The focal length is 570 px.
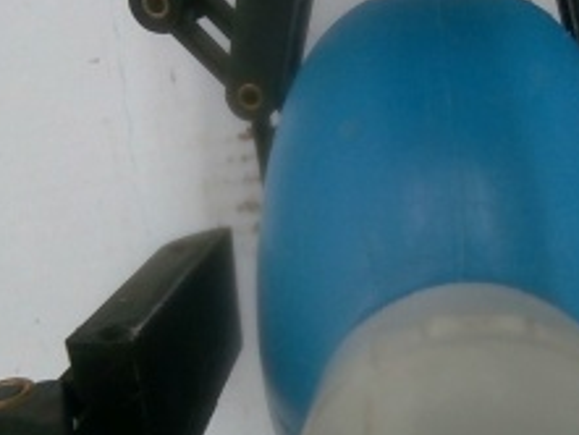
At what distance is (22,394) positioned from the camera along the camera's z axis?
0.238 ft

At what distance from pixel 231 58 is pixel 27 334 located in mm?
263

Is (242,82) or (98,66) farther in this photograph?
(98,66)

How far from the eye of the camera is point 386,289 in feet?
0.208

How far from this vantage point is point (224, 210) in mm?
289

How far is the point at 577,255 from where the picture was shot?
0.063m

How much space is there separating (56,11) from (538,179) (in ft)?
0.941

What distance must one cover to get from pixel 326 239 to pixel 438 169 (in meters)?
0.016

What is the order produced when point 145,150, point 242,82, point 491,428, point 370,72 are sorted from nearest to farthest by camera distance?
point 491,428, point 370,72, point 242,82, point 145,150

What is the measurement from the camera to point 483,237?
62 millimetres

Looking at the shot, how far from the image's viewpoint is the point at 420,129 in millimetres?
67

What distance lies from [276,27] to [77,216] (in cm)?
22.9

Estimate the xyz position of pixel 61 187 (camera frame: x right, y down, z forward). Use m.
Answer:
(-0.113, -0.015, 0.308)

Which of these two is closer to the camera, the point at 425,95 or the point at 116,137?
the point at 425,95

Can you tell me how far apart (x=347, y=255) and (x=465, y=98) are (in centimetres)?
2.4

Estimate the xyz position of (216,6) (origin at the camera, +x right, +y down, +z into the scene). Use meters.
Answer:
(-0.014, -0.041, 0.117)

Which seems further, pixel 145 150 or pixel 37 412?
pixel 145 150

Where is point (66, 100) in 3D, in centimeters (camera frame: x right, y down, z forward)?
(-10.7, -5.7, 30.2)

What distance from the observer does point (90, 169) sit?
303 millimetres

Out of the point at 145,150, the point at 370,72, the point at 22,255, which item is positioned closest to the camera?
the point at 370,72

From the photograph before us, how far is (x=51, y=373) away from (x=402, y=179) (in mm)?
305

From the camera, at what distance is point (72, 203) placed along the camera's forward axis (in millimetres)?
308

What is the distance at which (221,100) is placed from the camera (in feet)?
0.930
